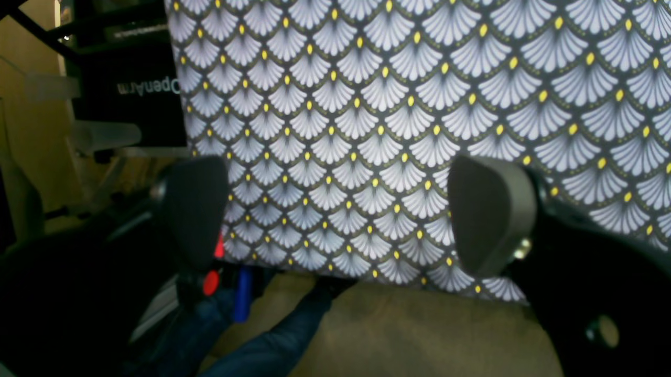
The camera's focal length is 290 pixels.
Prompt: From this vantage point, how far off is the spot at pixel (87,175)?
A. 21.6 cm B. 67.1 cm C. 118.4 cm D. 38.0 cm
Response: C

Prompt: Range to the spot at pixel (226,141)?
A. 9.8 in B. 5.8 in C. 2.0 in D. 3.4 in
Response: A

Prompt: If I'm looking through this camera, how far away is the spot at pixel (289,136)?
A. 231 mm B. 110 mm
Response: A

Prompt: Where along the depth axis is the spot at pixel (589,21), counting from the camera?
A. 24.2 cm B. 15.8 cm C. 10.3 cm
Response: B

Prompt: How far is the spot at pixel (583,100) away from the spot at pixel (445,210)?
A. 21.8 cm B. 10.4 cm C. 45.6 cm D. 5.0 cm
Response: B

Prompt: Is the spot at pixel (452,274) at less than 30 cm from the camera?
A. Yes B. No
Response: A

